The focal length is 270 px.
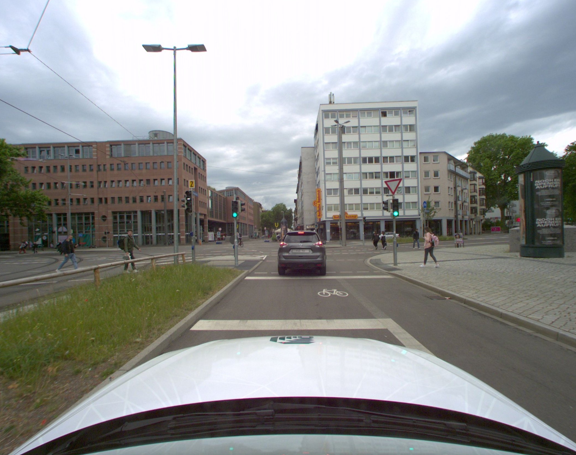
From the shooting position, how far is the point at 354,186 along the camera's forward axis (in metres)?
49.0

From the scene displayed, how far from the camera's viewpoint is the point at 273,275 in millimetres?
9863

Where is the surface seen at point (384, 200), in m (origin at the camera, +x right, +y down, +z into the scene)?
(17.60, -4.88, 48.84)

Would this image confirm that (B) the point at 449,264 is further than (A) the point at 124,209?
No

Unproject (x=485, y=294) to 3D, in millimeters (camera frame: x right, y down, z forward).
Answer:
(4447, 1486, 5963)

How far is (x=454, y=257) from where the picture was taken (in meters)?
14.1

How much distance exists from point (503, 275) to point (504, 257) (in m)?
5.55

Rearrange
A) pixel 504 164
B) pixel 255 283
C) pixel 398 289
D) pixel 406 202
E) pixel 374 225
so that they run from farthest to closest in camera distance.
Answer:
pixel 504 164 > pixel 374 225 > pixel 406 202 > pixel 255 283 > pixel 398 289

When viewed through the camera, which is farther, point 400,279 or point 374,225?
point 374,225

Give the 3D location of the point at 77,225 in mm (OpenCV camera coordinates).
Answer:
(-40386, -312, 51313)

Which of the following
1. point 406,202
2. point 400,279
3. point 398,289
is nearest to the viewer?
point 398,289

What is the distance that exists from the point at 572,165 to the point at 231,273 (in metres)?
90.1

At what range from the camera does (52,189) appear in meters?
51.4

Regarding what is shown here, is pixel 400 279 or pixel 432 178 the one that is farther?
pixel 432 178

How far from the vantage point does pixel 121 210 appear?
51063 millimetres

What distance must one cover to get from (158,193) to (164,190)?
4.27 ft

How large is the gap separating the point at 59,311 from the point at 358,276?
27.3 ft

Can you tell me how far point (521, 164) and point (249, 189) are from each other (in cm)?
2234

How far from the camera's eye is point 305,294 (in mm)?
6698

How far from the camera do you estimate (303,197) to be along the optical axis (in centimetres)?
6343

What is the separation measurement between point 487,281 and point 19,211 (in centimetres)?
5830

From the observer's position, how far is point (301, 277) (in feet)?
30.7

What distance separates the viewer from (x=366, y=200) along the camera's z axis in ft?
160
